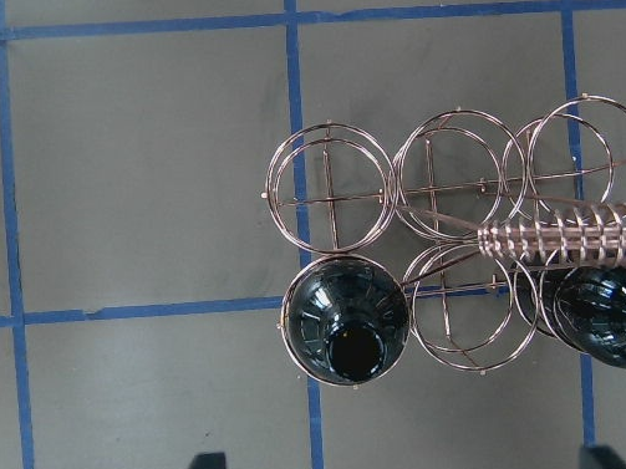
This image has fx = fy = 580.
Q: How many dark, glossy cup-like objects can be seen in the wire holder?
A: There are two.
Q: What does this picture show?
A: A copper-coloured wire rack with round slots and a coiled handle, holding dark glossy cup-like objects, stands on a grey surface marked with a grid of blue tape.
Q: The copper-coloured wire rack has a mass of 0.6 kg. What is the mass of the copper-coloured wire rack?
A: 0.6 kg
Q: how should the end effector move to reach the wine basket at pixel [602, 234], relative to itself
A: In gripper coordinates, the offset from the fingertips to the wine basket at pixel [602, 234] is 6.1 cm right, 6.2 cm up and 1.6 cm forward.
